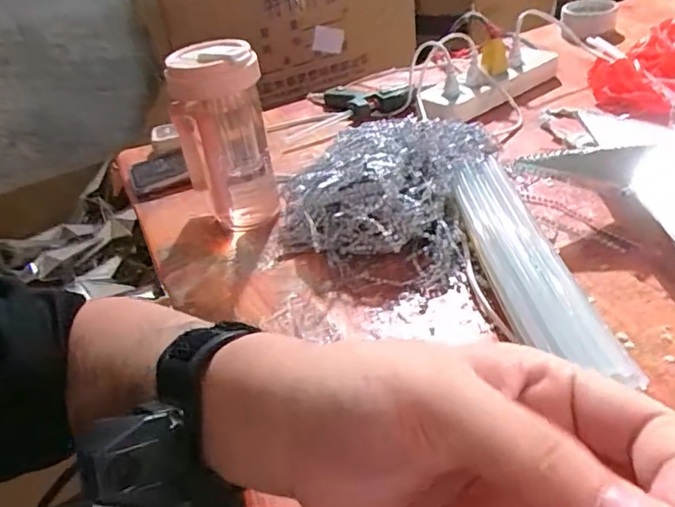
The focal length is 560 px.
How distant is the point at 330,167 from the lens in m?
0.538

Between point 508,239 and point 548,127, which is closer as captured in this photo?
point 508,239

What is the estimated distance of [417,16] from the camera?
78.74 inches

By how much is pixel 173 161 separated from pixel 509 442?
0.670 metres

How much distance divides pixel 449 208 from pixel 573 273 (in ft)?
0.397

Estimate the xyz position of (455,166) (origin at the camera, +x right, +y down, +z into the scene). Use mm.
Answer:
(113, -84, 532)

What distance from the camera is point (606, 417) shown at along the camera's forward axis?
0.157m

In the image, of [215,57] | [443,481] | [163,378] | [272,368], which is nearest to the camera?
[443,481]

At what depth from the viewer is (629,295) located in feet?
1.406

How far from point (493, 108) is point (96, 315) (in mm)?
601

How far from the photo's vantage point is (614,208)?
1.687ft

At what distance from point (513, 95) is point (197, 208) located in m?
0.452

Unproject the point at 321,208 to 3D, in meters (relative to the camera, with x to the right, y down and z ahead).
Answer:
(-0.015, -0.042, 0.524)

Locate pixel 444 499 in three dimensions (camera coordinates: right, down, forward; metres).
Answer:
(0.033, 0.076, 0.172)

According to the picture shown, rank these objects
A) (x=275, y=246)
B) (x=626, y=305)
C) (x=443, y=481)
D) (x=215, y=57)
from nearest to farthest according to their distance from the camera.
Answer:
(x=443, y=481)
(x=626, y=305)
(x=215, y=57)
(x=275, y=246)

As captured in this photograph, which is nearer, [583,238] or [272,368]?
[272,368]

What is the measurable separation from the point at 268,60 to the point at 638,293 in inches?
60.92

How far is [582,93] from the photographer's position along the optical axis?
2.490 ft

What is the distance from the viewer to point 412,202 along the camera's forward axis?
500 mm

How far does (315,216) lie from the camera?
53.0 cm

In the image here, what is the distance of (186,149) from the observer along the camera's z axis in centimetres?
72.6

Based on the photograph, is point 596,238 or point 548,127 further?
point 548,127
